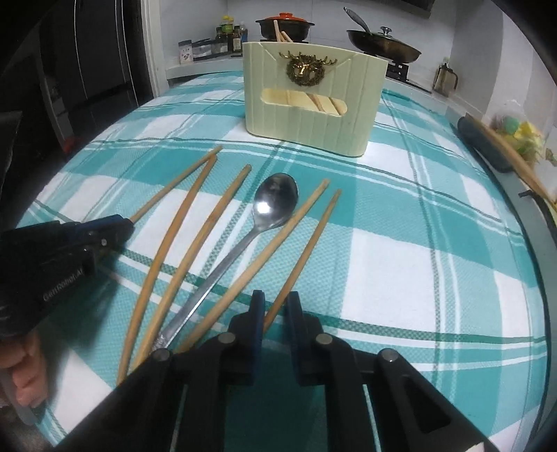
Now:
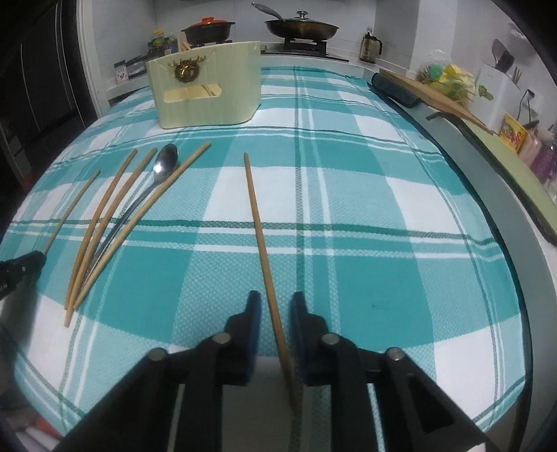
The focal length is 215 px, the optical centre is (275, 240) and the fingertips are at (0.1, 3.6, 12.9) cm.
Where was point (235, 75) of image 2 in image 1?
[366, 95]
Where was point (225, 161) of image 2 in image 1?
[355, 220]
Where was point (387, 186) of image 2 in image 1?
[495, 284]
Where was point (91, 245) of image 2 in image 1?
[157, 311]
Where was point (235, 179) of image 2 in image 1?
[373, 254]
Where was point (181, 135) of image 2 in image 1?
[280, 153]
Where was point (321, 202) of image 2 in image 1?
[454, 305]
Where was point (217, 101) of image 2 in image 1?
[336, 121]
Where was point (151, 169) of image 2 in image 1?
[247, 200]
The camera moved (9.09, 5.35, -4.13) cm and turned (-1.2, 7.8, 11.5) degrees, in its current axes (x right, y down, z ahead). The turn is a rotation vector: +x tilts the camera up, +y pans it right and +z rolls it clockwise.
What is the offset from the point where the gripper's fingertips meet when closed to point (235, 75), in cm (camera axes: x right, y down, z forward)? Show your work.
Match in image 1: (366, 95)
Lens distortion: too large to triangulate
Estimated depth ≈ 21.2 cm
Right of the camera ≈ -5.1 cm
Down from the camera ≈ -21.4 cm
From the fingertips = (right, down, depth) - fingertips = (-5.1, -21.4, 21.2) - (0.1, 3.6, 12.9) = (-5.2, -25.0, 8.3) cm
Would the fingertips close on that exact spot? no
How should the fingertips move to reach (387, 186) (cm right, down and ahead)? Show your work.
Match in image 1: (495, 284)
Lens distortion: too large to triangulate
Estimated depth ≈ 19.6 cm
Right of the camera ≈ 11.7 cm
Down from the camera ≈ -5.6 cm
From the fingertips = (right, down, depth) - fingertips = (11.7, -5.6, 19.6) - (0.1, 3.6, 12.9) = (11.6, -9.2, 6.7) cm
Would the fingertips close on that exact spot? no
